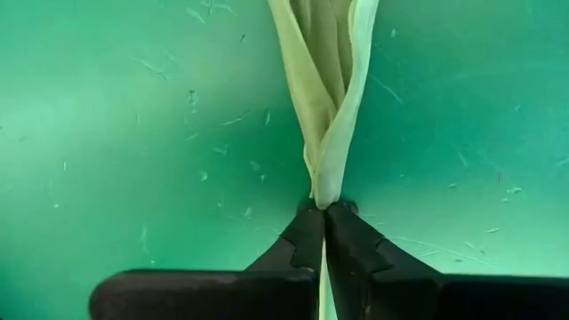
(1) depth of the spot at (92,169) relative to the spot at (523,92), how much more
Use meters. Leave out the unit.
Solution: 0.021
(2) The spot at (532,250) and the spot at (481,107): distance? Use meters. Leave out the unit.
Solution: 0.062
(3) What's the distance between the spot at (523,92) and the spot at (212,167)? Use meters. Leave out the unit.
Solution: 0.104
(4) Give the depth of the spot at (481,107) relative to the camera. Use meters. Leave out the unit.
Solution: 0.091
